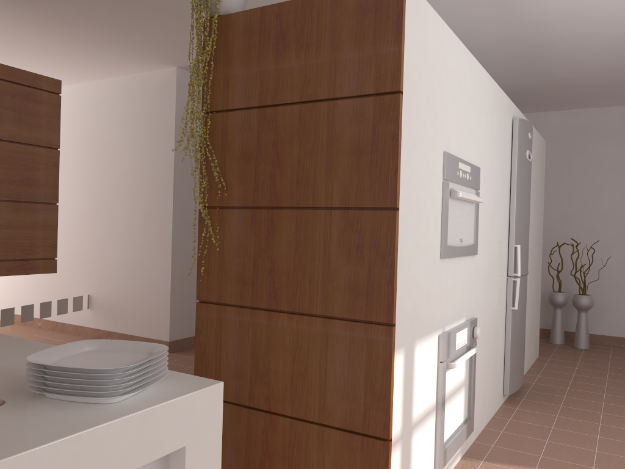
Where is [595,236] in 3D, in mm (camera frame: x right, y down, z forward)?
(2998, 23, 5737)

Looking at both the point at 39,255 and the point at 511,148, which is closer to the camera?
the point at 39,255

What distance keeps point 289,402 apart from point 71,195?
422 centimetres

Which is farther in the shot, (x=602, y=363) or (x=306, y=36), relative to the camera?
(x=602, y=363)

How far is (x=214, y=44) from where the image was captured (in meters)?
2.22

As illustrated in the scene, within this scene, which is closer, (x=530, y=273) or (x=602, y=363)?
(x=530, y=273)

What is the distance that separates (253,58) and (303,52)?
23cm

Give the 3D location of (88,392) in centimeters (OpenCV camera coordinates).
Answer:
(-40, 28, 96)

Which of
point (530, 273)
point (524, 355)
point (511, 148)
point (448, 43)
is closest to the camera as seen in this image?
point (448, 43)

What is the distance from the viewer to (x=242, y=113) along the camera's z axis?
2194 mm

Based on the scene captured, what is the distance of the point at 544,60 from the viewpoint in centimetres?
425

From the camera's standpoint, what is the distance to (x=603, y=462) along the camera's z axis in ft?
8.87

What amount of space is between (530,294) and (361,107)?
3.17 m

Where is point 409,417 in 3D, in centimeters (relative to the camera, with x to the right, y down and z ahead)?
(37, 69, 203)

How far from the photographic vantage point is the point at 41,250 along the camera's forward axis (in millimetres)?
3288

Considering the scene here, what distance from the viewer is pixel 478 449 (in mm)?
2825

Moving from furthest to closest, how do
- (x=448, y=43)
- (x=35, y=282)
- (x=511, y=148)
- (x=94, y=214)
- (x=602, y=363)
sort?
(x=35, y=282) > (x=94, y=214) > (x=602, y=363) > (x=511, y=148) > (x=448, y=43)

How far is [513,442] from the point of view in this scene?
9.62 ft

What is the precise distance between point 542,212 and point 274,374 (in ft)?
12.2

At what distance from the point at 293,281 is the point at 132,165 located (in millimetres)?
3423

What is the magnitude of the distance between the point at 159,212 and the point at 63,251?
1404 mm

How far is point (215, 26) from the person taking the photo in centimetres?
227

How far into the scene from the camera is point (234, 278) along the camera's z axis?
7.24 ft
